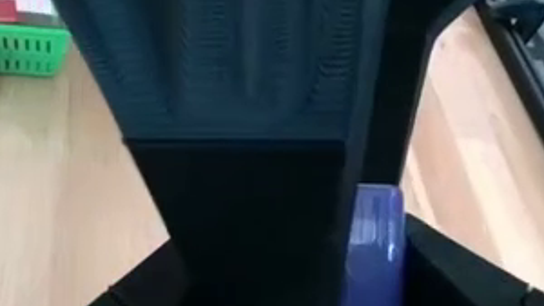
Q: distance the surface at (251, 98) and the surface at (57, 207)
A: 13.5 inches
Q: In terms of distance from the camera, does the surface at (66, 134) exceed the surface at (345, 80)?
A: Yes
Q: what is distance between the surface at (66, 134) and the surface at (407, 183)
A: 10.5 inches
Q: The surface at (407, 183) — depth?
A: 18.9 inches
